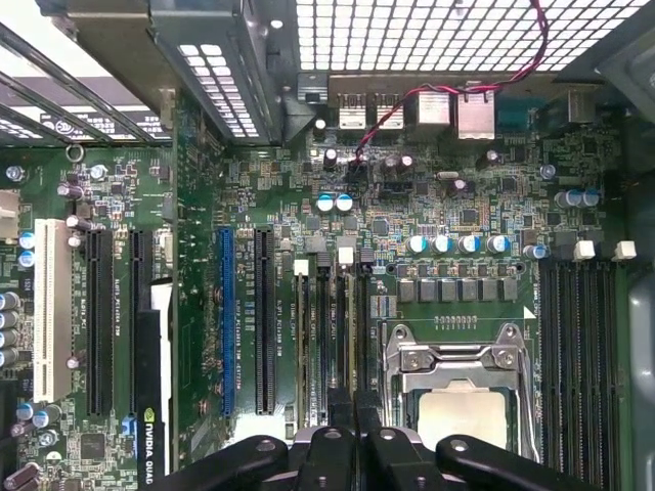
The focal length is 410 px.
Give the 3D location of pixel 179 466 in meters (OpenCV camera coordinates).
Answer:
(-0.048, 0.071, 0.132)

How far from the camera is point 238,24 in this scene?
10.2 cm

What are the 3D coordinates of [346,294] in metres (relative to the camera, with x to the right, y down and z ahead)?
(0.010, 0.021, 0.202)

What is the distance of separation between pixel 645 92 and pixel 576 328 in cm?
11.3

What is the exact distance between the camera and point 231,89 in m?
0.14

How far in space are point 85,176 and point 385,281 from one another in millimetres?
161

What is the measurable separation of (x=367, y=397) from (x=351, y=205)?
0.299ft

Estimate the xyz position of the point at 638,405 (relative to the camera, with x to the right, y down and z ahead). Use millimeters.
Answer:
(158, 78, 203)

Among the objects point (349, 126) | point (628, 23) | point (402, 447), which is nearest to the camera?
point (402, 447)

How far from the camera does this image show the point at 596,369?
20.3cm

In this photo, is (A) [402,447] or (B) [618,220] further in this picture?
(B) [618,220]

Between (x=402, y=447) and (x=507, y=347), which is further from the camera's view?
(x=507, y=347)

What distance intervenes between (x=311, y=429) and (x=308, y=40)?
13.2 centimetres

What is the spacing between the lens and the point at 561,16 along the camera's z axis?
0.436 ft

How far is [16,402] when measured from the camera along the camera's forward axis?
193 millimetres

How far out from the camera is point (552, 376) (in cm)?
20.4

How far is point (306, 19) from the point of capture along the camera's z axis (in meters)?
0.13

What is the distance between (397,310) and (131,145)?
0.16m

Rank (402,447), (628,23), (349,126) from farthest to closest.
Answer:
(349,126) > (628,23) > (402,447)

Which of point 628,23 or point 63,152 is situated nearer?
point 628,23

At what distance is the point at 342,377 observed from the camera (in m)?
0.20

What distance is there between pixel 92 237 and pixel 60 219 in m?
0.02

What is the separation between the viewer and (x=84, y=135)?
7.53 inches
